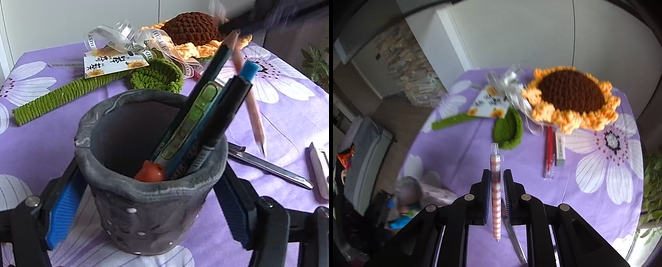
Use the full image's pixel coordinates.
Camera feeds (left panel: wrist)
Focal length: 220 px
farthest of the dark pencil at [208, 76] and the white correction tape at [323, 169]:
The white correction tape.
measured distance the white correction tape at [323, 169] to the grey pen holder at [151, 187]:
21.2 cm.
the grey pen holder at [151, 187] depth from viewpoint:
7.9 cm.
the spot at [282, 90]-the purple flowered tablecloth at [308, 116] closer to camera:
The purple flowered tablecloth at [308, 116].
